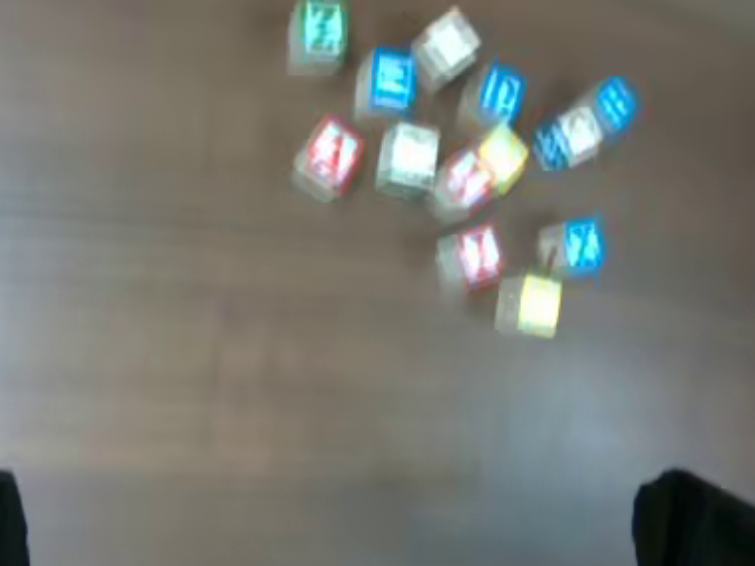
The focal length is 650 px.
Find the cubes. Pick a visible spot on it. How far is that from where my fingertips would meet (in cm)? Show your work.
Where the fingertips would meet: pixel (337, 504), depth ≈ 9.5 cm
Cubes: pixel (414, 153), depth ≈ 41.1 cm
Ahead = object depth − fingertip depth = 41.1 − 9.5 = 31.6 cm
Right of the fingertips ≈ 4.6 cm
Down from the fingertips ≈ -11.1 cm
Distance = √(ahead² + right² + down²) = √(31.6² + 4.6² + (-11.1)²) = 33.8 cm
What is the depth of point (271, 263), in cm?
40.3
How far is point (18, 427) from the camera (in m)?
0.356
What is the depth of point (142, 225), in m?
0.382
